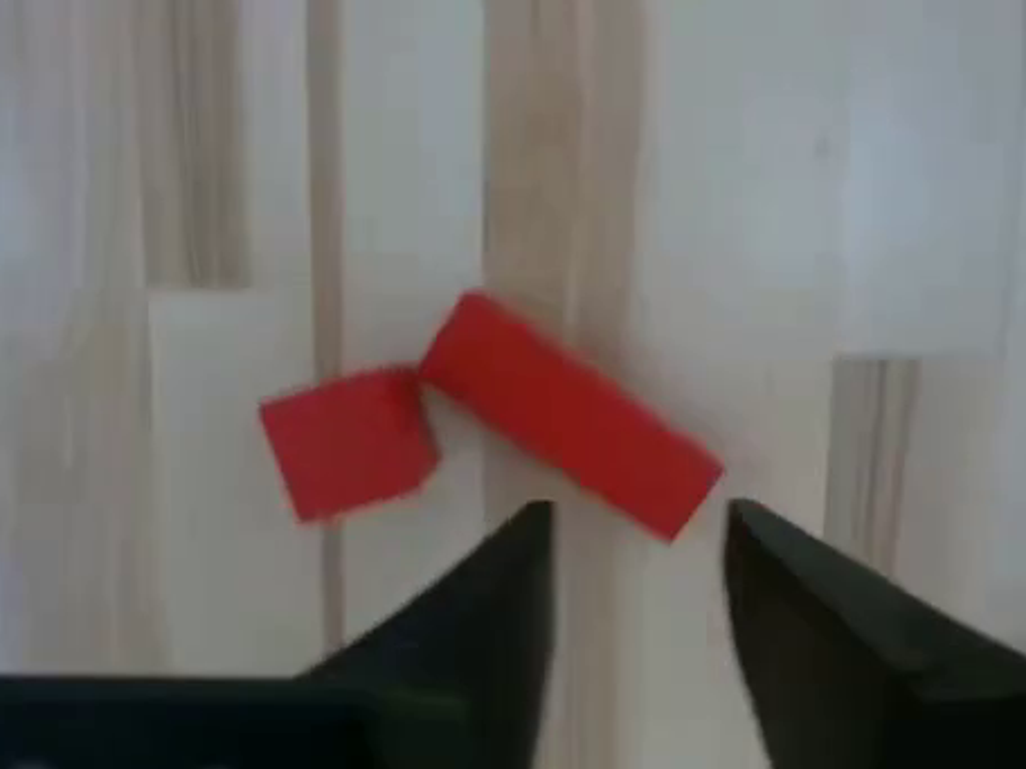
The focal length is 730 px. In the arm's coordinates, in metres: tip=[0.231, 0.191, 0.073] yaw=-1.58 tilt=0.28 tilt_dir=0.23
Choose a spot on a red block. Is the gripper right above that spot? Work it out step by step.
Red block: pixel (545, 401)
Going straight down, the gripper lands at: (634, 463)
Offset right in the picture ≈ -0.021 m
Offset up in the picture ≈ 0.015 m
Picture right, in the arm's axes = (cos(yaw), sin(yaw)) = (cos(-1.58), sin(-1.58)) = (-0.009, -1.000)
Picture up, in the arm's axes = (-sin(yaw), cos(yaw)) = (1.000, -0.009)
Move = offset right × picture right + offset up × picture up = -0.021 × (-0.009, -1.000) + 0.015 × (1.000, -0.009) = (0.015, 0.021) m
New position = tip + move = (0.231, 0.191) + (0.015, 0.021) = (0.246, 0.212) m
Length of the move = √(0.015² + 0.021²) = 0.026 m
Lined up (within 0.02 m)? 0.026 ≥ 0.02, so no
